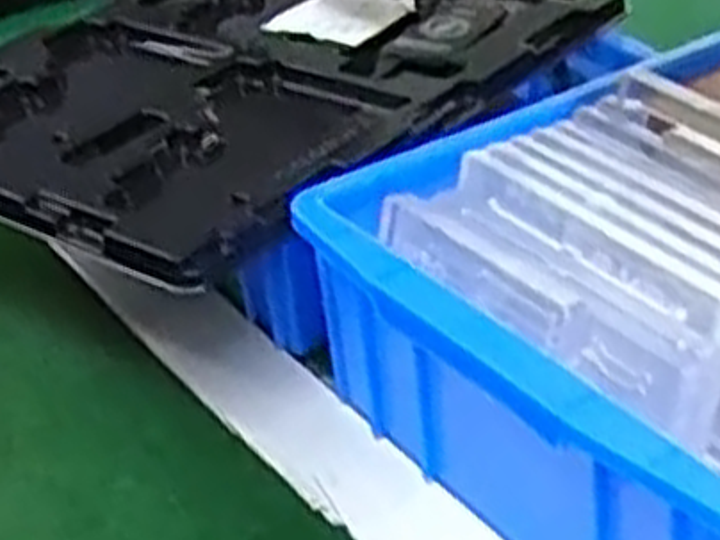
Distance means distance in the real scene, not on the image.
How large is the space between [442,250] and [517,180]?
0.036 meters

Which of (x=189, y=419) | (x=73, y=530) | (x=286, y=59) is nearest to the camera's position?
(x=73, y=530)

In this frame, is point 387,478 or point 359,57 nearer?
point 387,478

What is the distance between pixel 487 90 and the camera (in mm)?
542

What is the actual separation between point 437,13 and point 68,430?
24.7 cm

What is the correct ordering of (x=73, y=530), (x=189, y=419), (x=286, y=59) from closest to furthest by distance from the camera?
(x=73, y=530)
(x=189, y=419)
(x=286, y=59)

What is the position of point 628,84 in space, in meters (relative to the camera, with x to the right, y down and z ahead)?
(0.096, -0.066, 0.482)

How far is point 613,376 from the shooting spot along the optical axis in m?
0.385

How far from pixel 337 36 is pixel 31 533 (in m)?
0.270

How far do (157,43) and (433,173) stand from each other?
0.702 ft

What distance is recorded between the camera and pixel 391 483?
44.1cm

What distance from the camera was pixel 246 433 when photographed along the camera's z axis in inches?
18.54

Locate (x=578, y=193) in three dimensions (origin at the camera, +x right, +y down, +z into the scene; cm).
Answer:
(6.8, -2.4, 42.1)

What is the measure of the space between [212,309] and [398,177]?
107 millimetres

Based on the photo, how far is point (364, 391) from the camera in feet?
1.533

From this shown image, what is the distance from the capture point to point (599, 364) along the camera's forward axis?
1.278 feet

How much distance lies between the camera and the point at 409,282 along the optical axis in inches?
15.24

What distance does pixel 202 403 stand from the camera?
48.3 cm

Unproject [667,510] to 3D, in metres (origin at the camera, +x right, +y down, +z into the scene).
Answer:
(0.073, 0.057, 0.323)

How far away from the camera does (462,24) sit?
22.96 inches

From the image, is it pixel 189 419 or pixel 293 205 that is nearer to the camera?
pixel 293 205

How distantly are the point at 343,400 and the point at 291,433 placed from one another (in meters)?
0.023
